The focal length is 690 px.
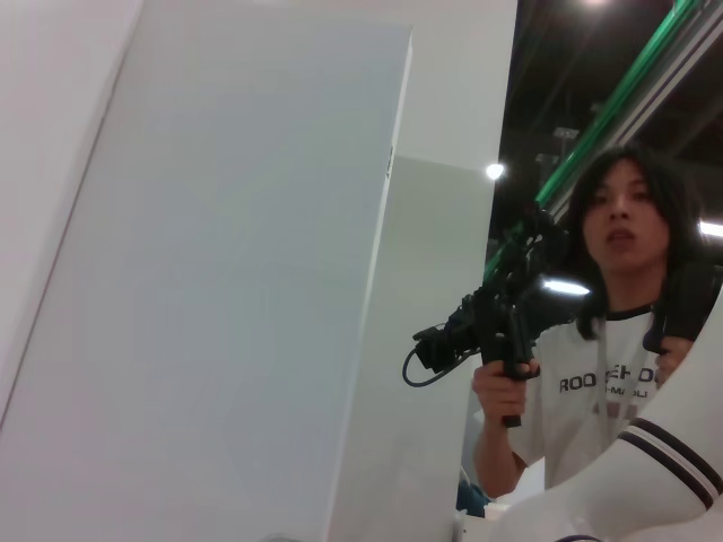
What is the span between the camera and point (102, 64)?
88.7 centimetres

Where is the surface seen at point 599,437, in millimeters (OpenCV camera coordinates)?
(365, 244, 1033)

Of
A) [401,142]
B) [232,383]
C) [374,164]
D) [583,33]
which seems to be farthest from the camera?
[583,33]

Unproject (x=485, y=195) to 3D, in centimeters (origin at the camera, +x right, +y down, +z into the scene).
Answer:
(38.0, -22.6, 199.3)

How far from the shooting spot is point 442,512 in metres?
1.691

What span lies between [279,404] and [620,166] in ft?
2.183

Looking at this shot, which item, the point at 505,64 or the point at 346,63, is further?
the point at 505,64

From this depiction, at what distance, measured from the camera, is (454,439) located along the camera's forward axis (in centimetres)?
175.1

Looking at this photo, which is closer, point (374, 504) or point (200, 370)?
point (200, 370)

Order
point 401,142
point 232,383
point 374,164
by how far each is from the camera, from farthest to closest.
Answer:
point 401,142
point 374,164
point 232,383

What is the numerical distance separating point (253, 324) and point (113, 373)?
0.170 m

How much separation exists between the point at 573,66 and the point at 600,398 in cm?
324.6

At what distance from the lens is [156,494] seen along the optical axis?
2.538ft

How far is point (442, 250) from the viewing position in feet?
6.316

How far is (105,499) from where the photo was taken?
0.769m

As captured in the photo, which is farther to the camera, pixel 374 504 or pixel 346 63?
pixel 374 504

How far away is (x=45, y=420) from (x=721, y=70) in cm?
358.7

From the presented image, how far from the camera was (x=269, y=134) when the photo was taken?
921 mm

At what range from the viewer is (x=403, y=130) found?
2.043 meters

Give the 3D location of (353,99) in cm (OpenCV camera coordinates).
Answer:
(-0.1, -24.1, 95.2)

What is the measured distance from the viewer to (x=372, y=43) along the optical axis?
3.232 feet

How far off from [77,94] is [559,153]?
3.973 meters

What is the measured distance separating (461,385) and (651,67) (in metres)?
1.912
